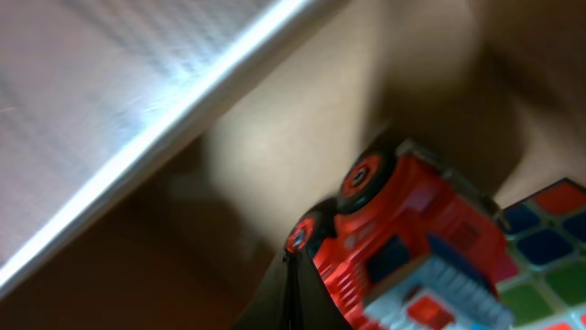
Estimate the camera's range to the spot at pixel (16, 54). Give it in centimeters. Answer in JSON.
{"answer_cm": 14.2}
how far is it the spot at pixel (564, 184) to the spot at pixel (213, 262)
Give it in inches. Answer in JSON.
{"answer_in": 7.3}
